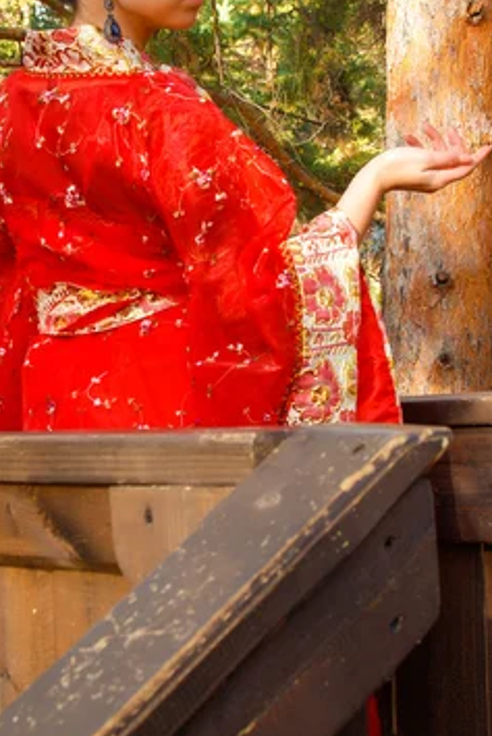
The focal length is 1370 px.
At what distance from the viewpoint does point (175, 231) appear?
2200 mm

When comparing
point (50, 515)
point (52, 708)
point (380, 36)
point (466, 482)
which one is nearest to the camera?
point (52, 708)

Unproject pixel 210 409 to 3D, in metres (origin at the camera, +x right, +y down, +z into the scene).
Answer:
(-0.06, 0.07, 2.19)

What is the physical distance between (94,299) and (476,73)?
4.08 meters

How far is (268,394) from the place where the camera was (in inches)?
86.0

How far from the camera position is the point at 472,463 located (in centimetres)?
205

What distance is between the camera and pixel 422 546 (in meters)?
1.32

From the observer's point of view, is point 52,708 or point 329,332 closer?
point 52,708

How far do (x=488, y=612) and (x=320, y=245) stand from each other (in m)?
0.62

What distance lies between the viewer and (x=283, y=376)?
2.18 meters

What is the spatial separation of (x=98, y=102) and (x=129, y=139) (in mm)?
122

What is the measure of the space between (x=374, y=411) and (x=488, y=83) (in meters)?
4.23

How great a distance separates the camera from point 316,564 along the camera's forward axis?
1173 millimetres

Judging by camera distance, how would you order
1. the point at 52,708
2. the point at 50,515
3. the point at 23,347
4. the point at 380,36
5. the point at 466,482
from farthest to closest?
1. the point at 380,36
2. the point at 23,347
3. the point at 466,482
4. the point at 50,515
5. the point at 52,708

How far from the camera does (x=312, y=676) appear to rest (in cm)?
119

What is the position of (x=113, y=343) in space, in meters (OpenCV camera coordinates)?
(-0.23, -0.04, 2.32)

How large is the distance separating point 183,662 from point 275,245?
121 centimetres

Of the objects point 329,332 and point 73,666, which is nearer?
point 73,666

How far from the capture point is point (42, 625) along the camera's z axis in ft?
5.32

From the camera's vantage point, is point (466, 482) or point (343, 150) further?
point (343, 150)

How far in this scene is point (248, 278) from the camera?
2174 millimetres

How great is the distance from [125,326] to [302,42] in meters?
10.1

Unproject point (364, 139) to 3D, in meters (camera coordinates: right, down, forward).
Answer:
(1.25, -2.41, 14.40)
